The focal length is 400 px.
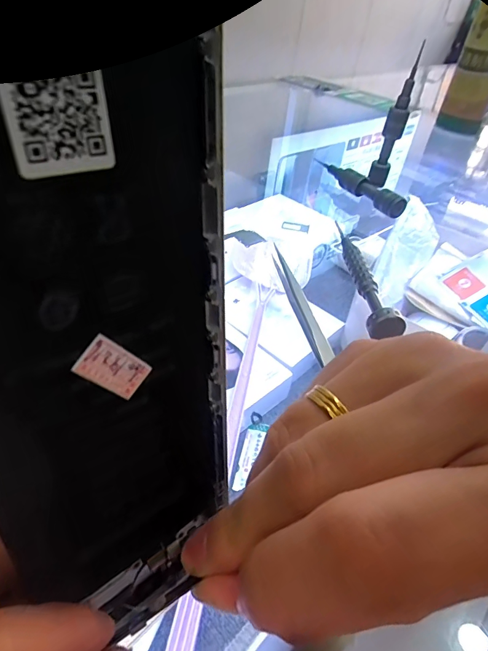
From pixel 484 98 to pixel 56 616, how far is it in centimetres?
63.0

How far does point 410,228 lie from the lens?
571mm

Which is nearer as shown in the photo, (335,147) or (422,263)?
(422,263)

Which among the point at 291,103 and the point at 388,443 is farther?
the point at 291,103

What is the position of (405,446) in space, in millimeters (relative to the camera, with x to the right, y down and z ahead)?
(32, 24, 80)

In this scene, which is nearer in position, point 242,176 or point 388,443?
point 388,443

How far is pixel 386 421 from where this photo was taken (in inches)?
3.34

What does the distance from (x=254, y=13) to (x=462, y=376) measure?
241.0cm

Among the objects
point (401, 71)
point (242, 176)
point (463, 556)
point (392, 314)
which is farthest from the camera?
point (401, 71)

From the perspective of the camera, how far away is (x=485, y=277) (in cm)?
64.0

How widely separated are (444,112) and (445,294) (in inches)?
9.92

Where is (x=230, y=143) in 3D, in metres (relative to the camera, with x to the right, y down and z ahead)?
(-0.054, -0.750, 1.661)

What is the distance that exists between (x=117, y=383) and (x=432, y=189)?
4.328 ft

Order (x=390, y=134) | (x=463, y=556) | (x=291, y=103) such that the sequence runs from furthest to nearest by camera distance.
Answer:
1. (x=291, y=103)
2. (x=390, y=134)
3. (x=463, y=556)

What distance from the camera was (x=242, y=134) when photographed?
1.64 meters

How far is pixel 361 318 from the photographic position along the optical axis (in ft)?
1.82

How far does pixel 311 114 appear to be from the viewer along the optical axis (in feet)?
2.71

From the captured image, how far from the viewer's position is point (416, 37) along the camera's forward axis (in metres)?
2.09

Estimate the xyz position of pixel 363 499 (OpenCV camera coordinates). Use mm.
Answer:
(20, 30, 69)

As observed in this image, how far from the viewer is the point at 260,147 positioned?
65.40 inches

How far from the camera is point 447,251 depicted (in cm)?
66.9

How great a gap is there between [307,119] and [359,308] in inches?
19.15

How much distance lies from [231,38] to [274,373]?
2.18 meters
